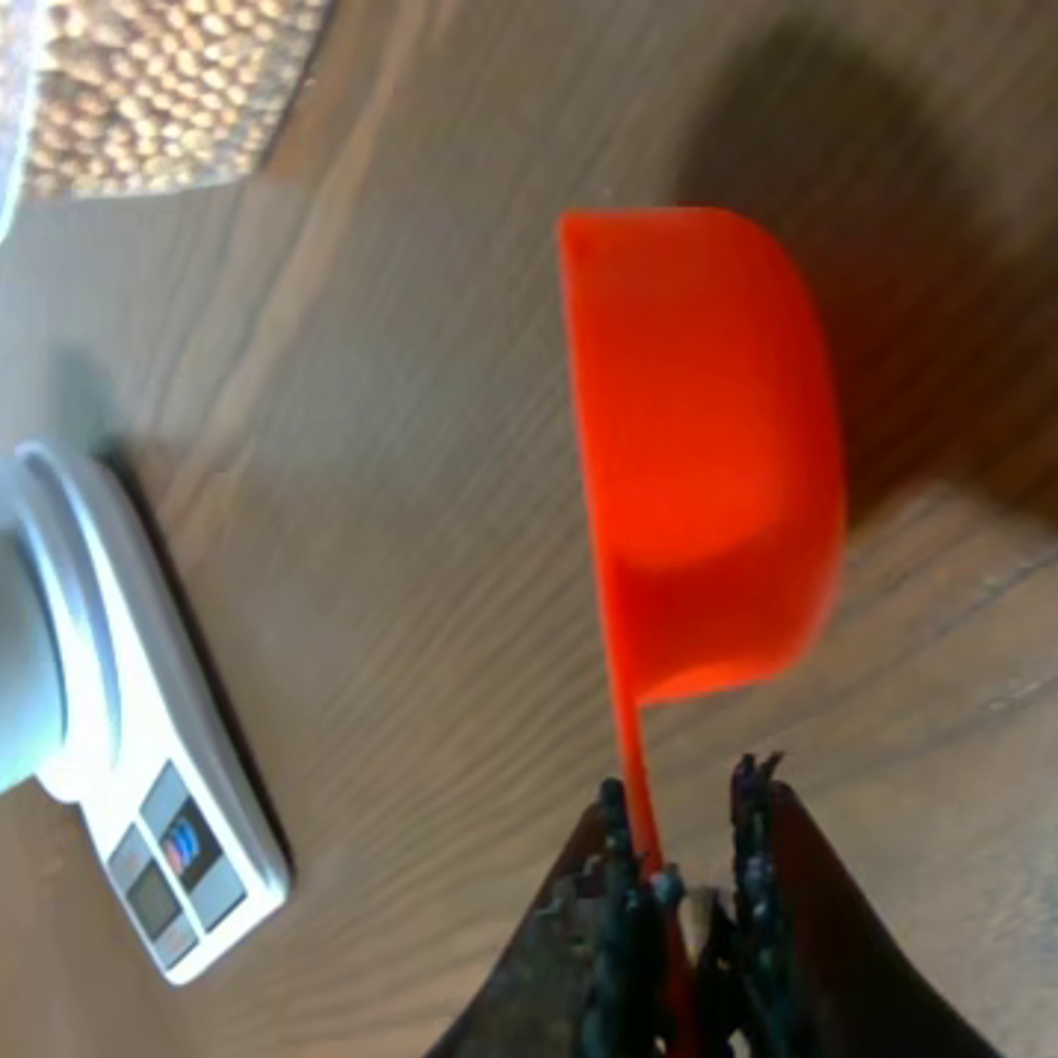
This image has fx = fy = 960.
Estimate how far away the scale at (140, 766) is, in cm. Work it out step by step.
Physical span ≈ 20.4 cm
Edges: (9, 458), (220, 956)
Span in the image = sqrt((220 - 9)^2 + (956 - 458)^2) = 541 px
Distance = focal length * physical span / span in the image = 960 * 20.4 / 541 = 36.2 cm
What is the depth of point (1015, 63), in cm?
11.8
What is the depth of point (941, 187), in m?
0.127
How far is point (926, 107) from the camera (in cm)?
12.7
